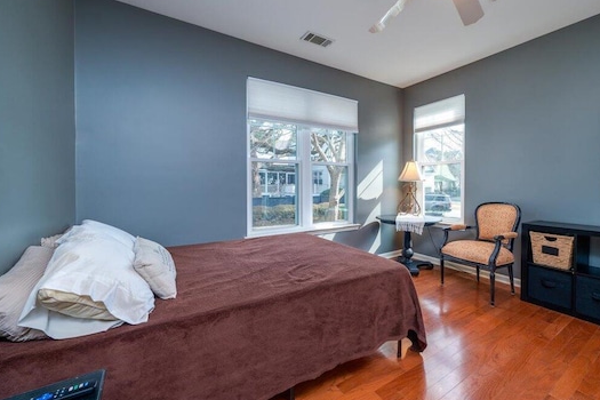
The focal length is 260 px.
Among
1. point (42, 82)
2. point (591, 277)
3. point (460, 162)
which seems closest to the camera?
point (42, 82)

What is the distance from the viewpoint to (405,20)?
2359mm

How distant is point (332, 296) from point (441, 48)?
3039mm

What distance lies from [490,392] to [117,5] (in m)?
4.01

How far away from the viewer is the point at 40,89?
1.60m

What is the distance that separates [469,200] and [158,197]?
12.2 ft

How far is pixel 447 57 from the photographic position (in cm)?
309

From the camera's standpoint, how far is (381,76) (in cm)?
369

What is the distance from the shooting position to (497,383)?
162cm

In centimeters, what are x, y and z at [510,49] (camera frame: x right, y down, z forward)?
(248, -177, 285)

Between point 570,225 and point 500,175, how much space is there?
878 millimetres

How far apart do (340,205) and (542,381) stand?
8.42ft

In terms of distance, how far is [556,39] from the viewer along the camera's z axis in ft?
8.18

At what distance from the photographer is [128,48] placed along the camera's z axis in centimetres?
236

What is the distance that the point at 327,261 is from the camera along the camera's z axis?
1.99m

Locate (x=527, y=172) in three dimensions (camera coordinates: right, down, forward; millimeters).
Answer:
(2601, -326, 2833)

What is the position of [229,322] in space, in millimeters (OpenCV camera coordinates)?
(-328, 576, 1305)

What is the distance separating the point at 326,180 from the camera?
360 centimetres

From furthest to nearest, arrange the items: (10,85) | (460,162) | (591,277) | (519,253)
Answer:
(460,162) → (519,253) → (591,277) → (10,85)

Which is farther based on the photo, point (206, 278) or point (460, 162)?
point (460, 162)

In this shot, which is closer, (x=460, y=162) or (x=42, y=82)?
(x=42, y=82)

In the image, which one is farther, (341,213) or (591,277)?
(341,213)

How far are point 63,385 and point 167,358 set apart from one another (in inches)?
18.4
